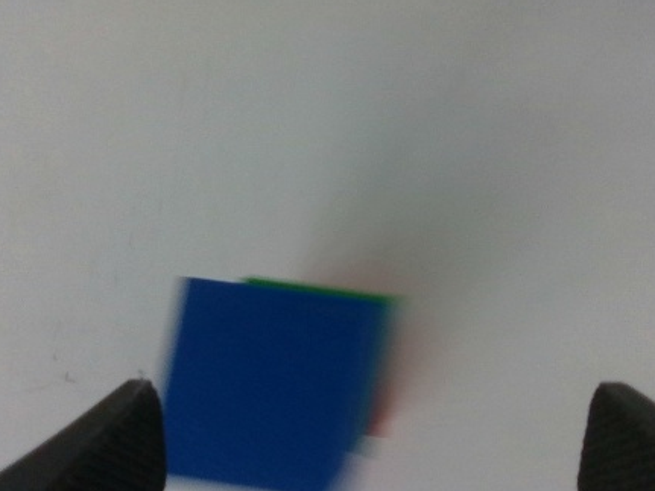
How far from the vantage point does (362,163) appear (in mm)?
330

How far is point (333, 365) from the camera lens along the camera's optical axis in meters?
0.175

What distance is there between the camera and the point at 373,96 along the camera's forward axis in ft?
1.099

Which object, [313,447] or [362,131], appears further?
[362,131]

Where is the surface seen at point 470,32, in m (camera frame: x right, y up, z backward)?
(0.070, 0.104, -0.338)

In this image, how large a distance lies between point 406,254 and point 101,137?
0.520ft

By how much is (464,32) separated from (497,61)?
0.022m

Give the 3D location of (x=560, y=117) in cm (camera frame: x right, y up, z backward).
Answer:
(11.0, 6.0, -32.9)

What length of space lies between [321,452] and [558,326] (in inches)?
6.94

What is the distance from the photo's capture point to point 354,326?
17.6cm

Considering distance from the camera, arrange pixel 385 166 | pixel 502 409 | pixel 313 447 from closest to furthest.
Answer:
1. pixel 313 447
2. pixel 502 409
3. pixel 385 166

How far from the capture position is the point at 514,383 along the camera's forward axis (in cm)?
30.7

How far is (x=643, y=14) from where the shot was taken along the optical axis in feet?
1.093

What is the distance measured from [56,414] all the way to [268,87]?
0.598ft

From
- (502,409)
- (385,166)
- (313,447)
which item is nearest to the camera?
(313,447)

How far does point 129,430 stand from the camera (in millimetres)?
105

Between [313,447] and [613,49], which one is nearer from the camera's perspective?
[313,447]

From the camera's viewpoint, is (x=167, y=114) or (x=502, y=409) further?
(x=167, y=114)

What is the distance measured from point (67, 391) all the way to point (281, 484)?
179mm

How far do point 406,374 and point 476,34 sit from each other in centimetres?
16.8

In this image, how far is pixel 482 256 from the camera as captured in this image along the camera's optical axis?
0.318m

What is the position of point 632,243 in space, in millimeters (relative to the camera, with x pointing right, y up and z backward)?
(140, 1, -316)

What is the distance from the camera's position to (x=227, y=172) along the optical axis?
1.085 ft
